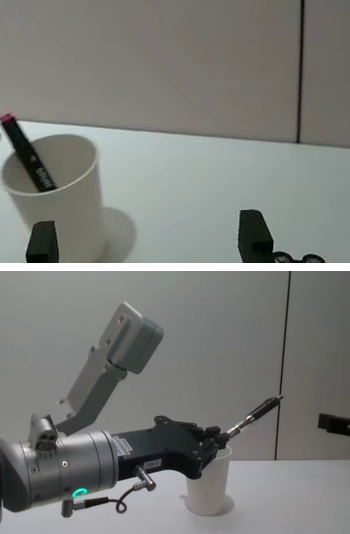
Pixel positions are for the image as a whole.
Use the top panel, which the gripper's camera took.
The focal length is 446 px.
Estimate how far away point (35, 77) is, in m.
0.630
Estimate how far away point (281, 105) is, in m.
0.516
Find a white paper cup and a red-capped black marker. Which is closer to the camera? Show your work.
White paper cup: pixel (59, 198), depth ≈ 35.6 cm
Red-capped black marker: pixel (27, 152), depth ≈ 39.8 cm
Compare the depths: 35.6 < 39.8
Answer: white paper cup
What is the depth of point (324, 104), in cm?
49.7
